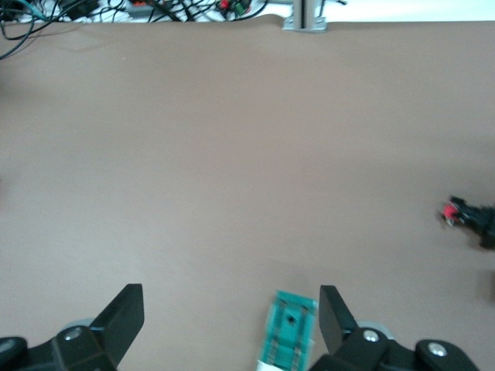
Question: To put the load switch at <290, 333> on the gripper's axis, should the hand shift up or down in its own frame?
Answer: It's down.

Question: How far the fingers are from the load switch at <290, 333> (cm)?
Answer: Estimated at 14.0 centimeters.

